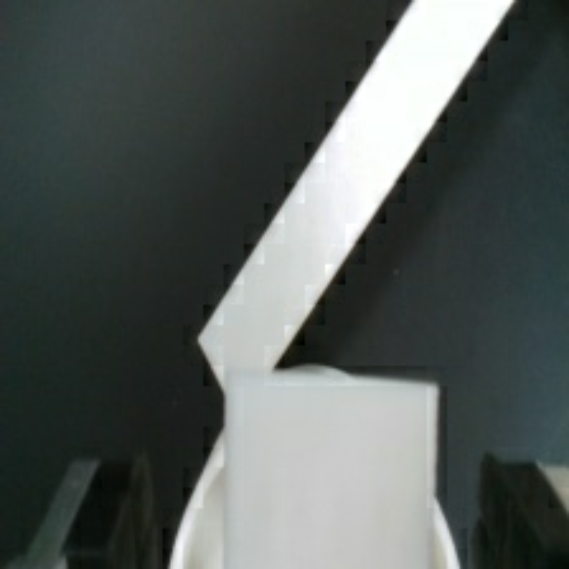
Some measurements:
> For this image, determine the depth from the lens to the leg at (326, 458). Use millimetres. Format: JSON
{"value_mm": 73}
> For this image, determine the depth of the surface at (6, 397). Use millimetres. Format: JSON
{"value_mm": 164}
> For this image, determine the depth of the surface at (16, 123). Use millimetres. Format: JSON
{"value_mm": 160}
